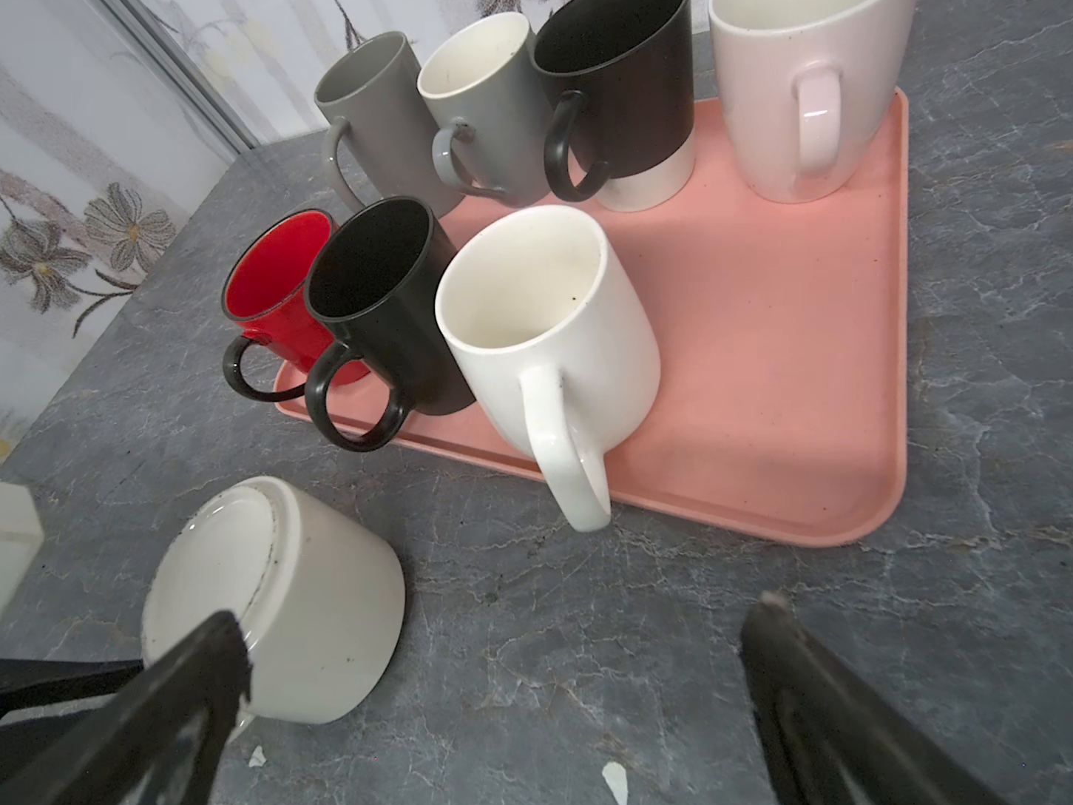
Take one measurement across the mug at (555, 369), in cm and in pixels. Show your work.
Physical size ≈ 8.2 cm
Endpoints: (483, 409), (648, 320)
Apparent size = √((648 − 483)² + (409 − 320)²) = 187 px
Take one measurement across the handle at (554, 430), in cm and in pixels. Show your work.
Physical size ≈ 6.7 cm
Endpoints: (525, 371), (603, 527)
Apparent size = √((603 − 525)² + (527 − 371)²) = 174 px
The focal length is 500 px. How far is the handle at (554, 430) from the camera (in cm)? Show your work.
Depth = focal length × physical size ÷ apparent size = 500 × 6.7 ÷ 174 = 19.3 cm
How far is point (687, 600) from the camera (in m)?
0.207
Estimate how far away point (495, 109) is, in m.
0.313
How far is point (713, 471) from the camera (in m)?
0.227
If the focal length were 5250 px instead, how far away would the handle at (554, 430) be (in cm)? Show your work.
Depth = focal length × physical size ÷ apparent size = 5250 × 6.7 ÷ 174 = 202.2 cm
